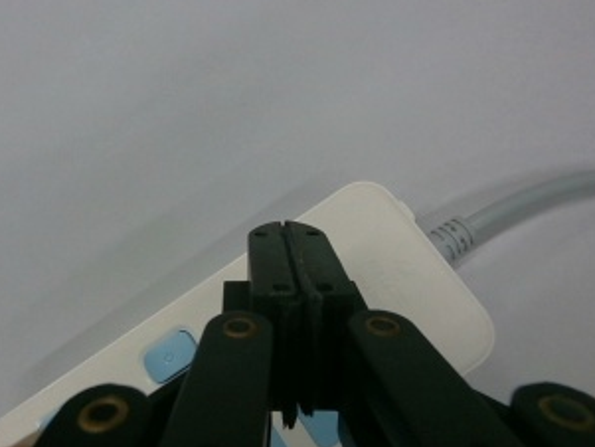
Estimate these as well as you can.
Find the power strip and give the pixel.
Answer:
column 394, row 248
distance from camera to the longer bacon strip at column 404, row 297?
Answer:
I can't tell, because I don't see any longer bacon strip.
